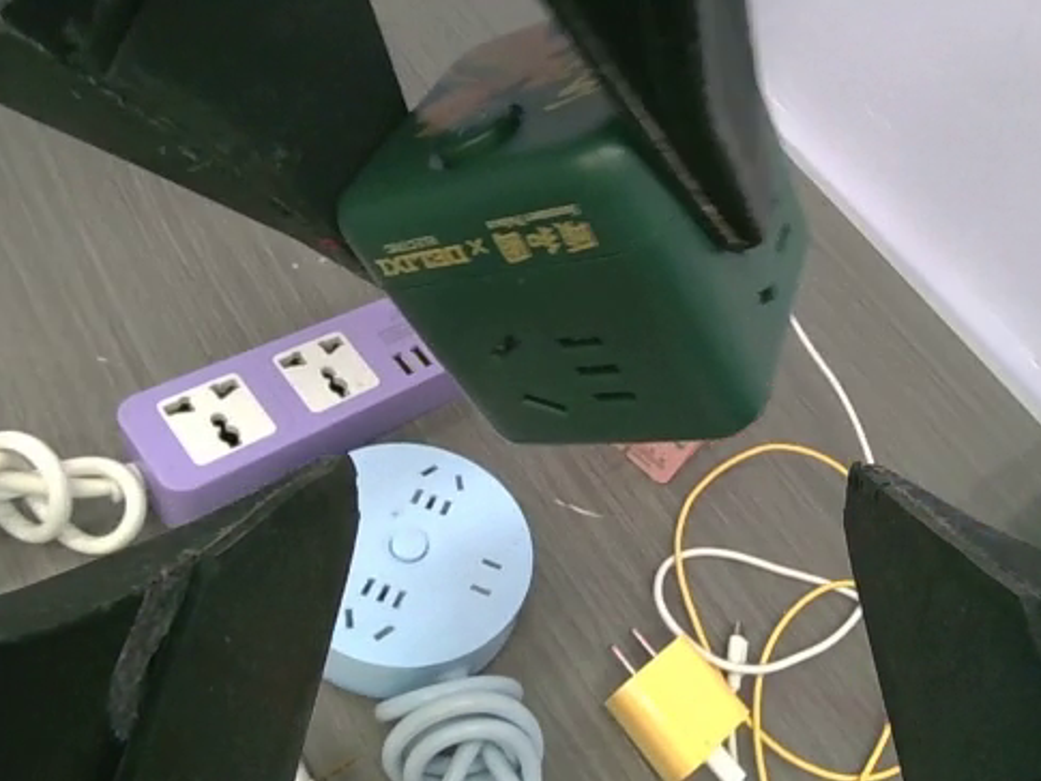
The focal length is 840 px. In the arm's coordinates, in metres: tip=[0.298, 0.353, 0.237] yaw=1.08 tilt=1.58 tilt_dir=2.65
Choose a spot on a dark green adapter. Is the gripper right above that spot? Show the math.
Dark green adapter: at (556, 277)
Where the gripper would land: (595, 486)
Offset right in the image ≈ -0.019 m
Offset up in the image ≈ 0.004 m
Image right, in the arm's axes = (cos(yaw), sin(yaw)) = (cos(1.08), sin(1.08)) = (0.471, 0.882)
Image up, in the arm's axes = (-sin(yaw), cos(yaw)) = (-0.882, 0.471)
Move = offset right × image right + offset up × image up = -0.019 × (0.471, 0.882) + 0.004 × (-0.882, 0.471) = (-0.012, -0.015) m
Target = tip + move = (0.298, 0.353) + (-0.012, -0.015) = (0.286, 0.338) m
Distance to move = √((-0.012)² + (-0.015)²) = 0.019 m
Lined up (within 0.02 m)? 0.019 < 0.02, so yes
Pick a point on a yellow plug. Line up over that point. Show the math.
Yellow plug: at (677, 706)
Where the gripper would land: (595, 486)
Offset right in the image ≈ 0.093 m
Offset up in the image ≈ 0.035 m (measured in the arm's xy plane; from this camera angle, the point appears below the landing spot)
Image right, in the arm's axes = (cos(yaw), sin(yaw)) = (cos(1.08), sin(1.08)) = (0.471, 0.882)
Image up, in the arm's axes = (-sin(yaw), cos(yaw)) = (-0.882, 0.471)
Move = offset right × image right + offset up × image up = 0.093 × (0.471, 0.882) + 0.035 × (-0.882, 0.471) = (0.013, 0.099) m
Target = tip + move = (0.298, 0.353) + (0.013, 0.099) = (0.311, 0.452) m
Distance to move = √(0.013² + 0.099²) = 0.100 m
Lined up already (within 0.02 m)? 0.100 ≥ 0.02, so no
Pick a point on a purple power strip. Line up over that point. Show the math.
Purple power strip: at (224, 430)
Where the gripper would land: (595, 486)
Offset right in the image ≈ -0.099 m
Offset up in the image ≈ 0.118 m
Image right, in the arm's axes = (cos(yaw), sin(yaw)) = (cos(1.08), sin(1.08)) = (0.471, 0.882)
Image up, in the arm's axes = (-sin(yaw), cos(yaw)) = (-0.882, 0.471)
Move = offset right × image right + offset up × image up = -0.099 × (0.471, 0.882) + 0.118 × (-0.882, 0.471) = (-0.151, -0.032) m
Target = tip + move = (0.298, 0.353) + (-0.151, -0.032) = (0.147, 0.321) m
Distance to move = √((-0.151)² + (-0.032)²) = 0.154 m
Lined up already (within 0.02 m)? 0.154 ≥ 0.02, so no
